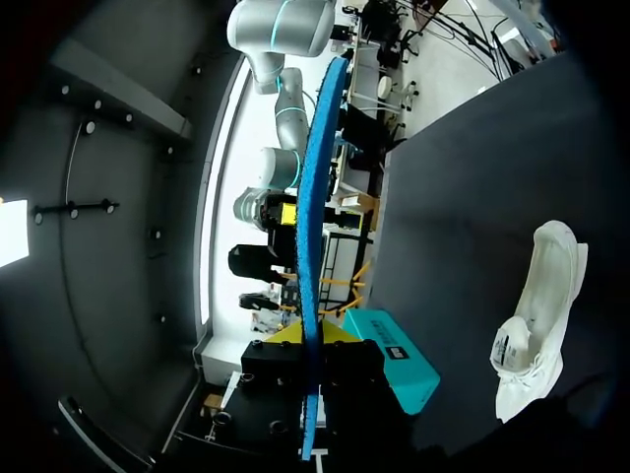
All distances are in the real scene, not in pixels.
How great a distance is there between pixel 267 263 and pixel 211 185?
1581 mm

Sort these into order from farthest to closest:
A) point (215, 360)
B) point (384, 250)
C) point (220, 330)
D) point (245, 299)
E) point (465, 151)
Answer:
point (220, 330) → point (215, 360) → point (245, 299) → point (384, 250) → point (465, 151)

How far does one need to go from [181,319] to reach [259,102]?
13.067 feet

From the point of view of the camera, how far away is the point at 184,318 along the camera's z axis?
2968 millimetres

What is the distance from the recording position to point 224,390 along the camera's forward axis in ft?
9.47

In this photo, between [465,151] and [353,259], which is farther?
[353,259]

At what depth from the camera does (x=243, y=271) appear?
2.12m

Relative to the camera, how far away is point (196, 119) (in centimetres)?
250.1

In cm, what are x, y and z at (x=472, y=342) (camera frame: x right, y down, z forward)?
(31.7, 20.1, 28.9)

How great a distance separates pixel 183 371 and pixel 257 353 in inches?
156.68

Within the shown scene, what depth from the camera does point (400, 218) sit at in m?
0.73

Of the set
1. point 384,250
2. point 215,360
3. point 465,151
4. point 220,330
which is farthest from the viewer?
point 220,330

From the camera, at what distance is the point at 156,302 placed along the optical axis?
2665 mm

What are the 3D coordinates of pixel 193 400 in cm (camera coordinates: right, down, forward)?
(-217.7, 287.8, 246.5)

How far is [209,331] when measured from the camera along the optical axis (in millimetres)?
3353

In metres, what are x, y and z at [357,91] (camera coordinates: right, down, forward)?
(0.784, -2.658, 2.914)

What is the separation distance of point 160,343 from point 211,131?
3.71 metres

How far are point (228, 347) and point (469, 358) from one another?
3.86 meters

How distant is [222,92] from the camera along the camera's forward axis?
2.49 meters

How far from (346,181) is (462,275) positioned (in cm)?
281.7

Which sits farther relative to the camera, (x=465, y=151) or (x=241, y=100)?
(x=241, y=100)

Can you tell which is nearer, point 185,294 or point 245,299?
point 245,299

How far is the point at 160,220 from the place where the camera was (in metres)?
2.67
